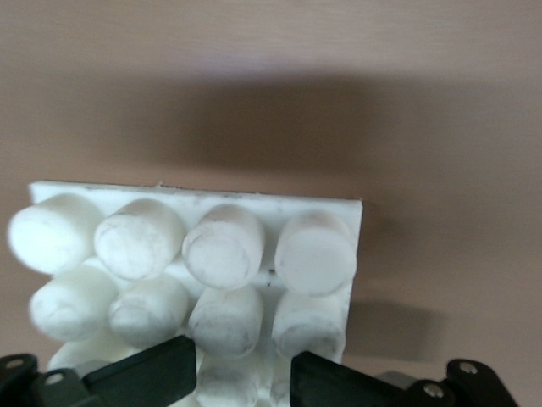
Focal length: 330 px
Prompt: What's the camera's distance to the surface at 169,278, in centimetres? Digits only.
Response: 13

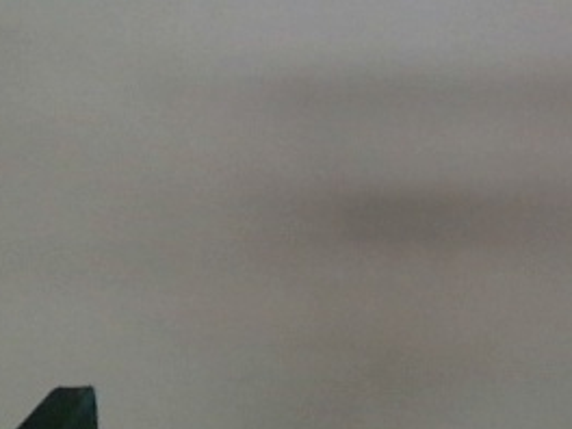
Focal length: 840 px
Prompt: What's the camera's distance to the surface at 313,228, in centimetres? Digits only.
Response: 60

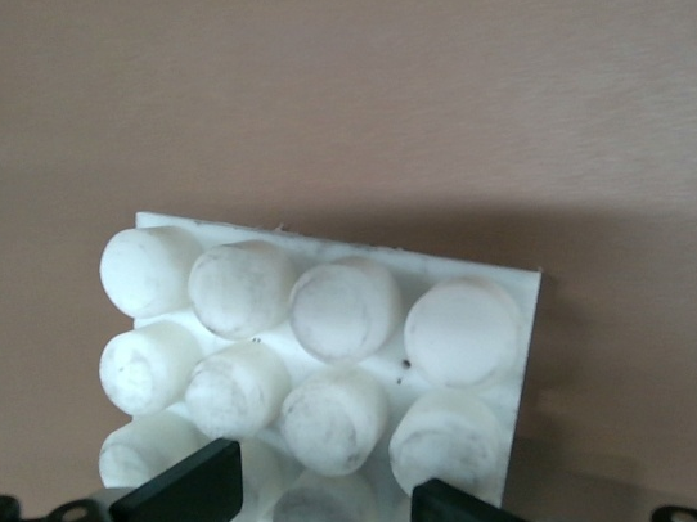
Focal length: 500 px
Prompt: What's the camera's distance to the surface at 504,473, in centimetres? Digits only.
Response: 13

